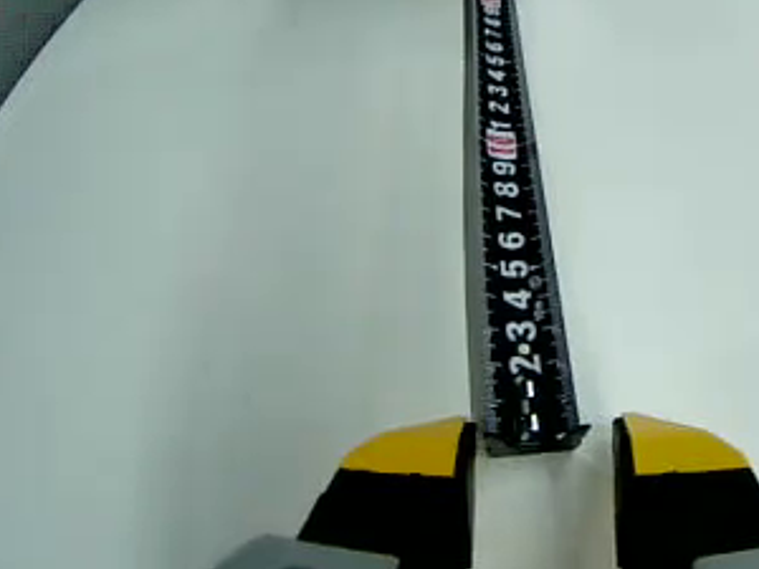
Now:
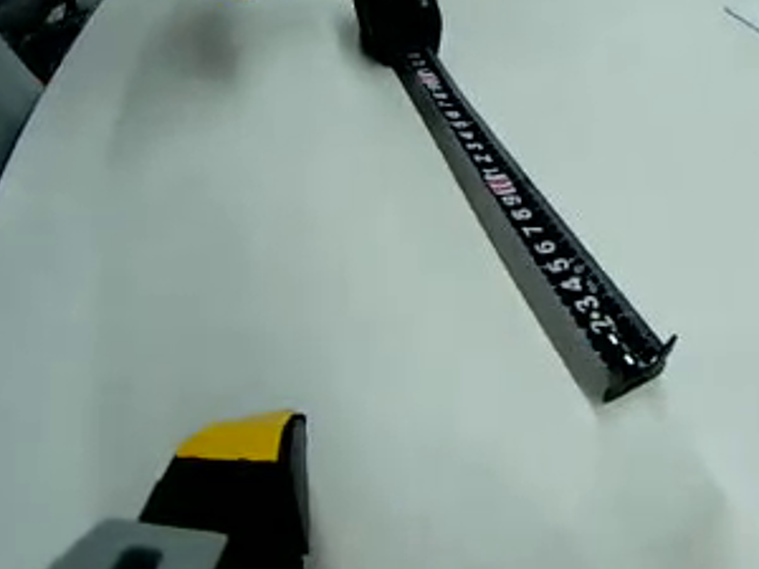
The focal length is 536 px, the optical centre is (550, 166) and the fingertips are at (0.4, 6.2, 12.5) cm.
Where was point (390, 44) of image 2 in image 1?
out of view
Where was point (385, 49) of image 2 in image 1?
out of view
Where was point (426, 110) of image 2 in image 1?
[470, 35]
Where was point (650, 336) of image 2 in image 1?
[571, 402]
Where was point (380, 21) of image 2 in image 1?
out of view
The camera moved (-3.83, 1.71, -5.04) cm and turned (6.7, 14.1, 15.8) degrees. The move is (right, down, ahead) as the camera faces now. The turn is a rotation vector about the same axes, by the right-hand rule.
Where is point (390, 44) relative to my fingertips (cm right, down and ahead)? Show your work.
In image 1: out of view, so can't triangulate
Depth by eye ≈ 31.1 cm
Right of the camera ≈ -9.8 cm
Down from the camera ≈ -7.5 cm
From the fingertips = (right, down, depth) - fingertips = (-9.8, -7.5, 31.1) - (0.4, 6.2, 12.5) = (-10.2, -13.7, 18.6) cm
Between the fingers? no
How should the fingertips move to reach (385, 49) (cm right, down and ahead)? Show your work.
In image 1: out of view, so can't triangulate
Depth by eye ≈ 31.5 cm
Right of the camera ≈ -10.2 cm
Down from the camera ≈ -7.3 cm
From the fingertips = (right, down, depth) - fingertips = (-10.2, -7.3, 31.5) - (0.4, 6.2, 12.5) = (-10.6, -13.5, 19.0) cm
Between the fingers? no
